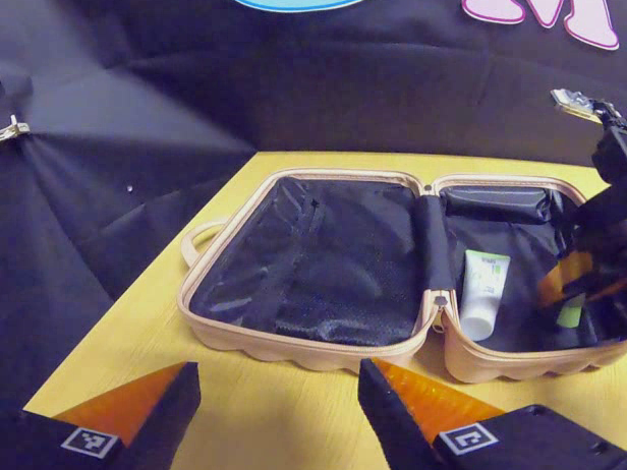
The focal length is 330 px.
> Going by depth from the camera, is the beige suitcase @ (328, 350) the nearer one relative to the surface at (447, 196)? Return a boolean.
true
> how far behind the surface at (402, 358), depth-wise, is the surface at (254, 2) in millimetres?
144 mm
> Roughly how far is the surface at (538, 109) from the surface at (254, 2) in the actual scene in millimetres?
532 mm
> How far off is the surface at (83, 311) from whoever took this picture in millimetres?
560 mm
> What's the distance to the surface at (538, 109) from the camera position in millimetres?
449 mm
> What's the distance from my viewpoint to the surface at (350, 157) in millimetres?
601 mm
> How far away from the viewer does the surface at (318, 178) sit in millimetres?
449 mm
> How far is it from the surface at (83, 311) over to the beige suitcase @ (328, 350) in millimetres?
605 mm
